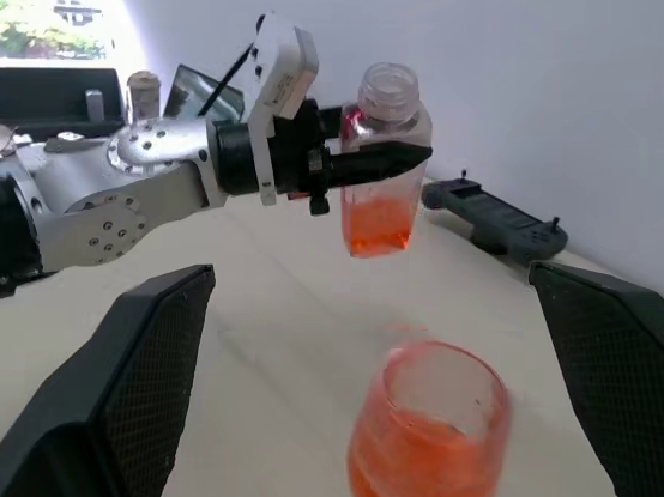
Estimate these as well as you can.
From where this photo was taken, how far away is the spot at pixel (342, 294) in millimetres?

537 millimeters.

depth of the bottle seen at (388, 96)
I need it in millimetres.

297 millimeters.

The spot at pixel (137, 441) and the spot at pixel (332, 110): which of them is farther from the lens?

The spot at pixel (332, 110).

Say which is more distant from the camera: the spot at pixel (100, 367) or the spot at pixel (205, 146).

The spot at pixel (205, 146).

Check if the spot at pixel (372, 192) is closer to camera than the spot at pixel (562, 270).

No.

